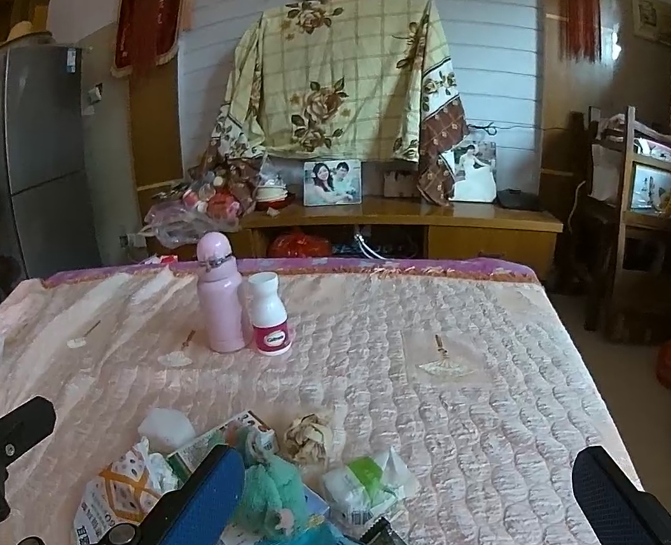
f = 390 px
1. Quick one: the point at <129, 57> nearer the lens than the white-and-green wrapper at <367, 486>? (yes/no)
no
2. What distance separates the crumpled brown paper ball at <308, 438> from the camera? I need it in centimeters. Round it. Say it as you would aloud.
thirty-two centimetres
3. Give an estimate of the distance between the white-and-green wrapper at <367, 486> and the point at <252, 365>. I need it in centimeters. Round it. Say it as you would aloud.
twenty-seven centimetres
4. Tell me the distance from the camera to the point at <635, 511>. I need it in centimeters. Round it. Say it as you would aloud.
five centimetres
